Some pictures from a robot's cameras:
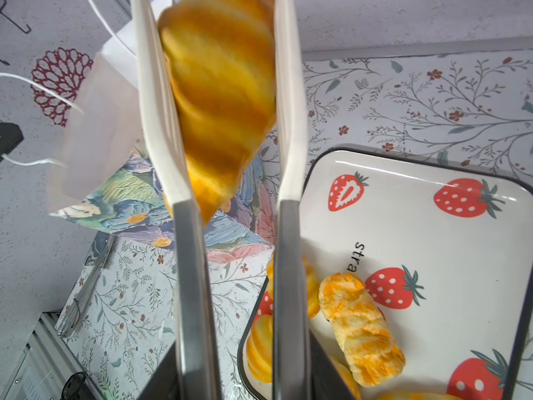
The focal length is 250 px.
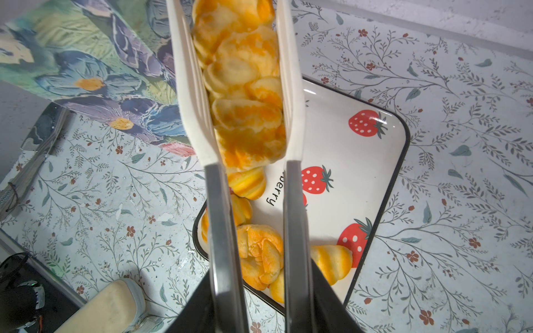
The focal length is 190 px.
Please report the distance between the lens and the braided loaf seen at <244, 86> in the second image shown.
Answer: 10.5 cm
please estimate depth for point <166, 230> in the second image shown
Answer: 34.8 cm
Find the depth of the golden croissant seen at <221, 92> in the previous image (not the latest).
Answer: 11.3 cm
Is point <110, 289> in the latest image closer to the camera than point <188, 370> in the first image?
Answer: No
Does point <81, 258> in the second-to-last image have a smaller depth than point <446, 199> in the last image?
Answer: No
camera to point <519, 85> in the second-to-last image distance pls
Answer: 34.9 cm
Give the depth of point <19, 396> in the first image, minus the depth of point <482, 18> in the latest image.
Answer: 16.7 cm
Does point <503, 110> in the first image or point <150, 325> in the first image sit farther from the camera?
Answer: Point <150, 325> in the first image
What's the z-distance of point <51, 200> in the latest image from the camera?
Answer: 39.4 cm
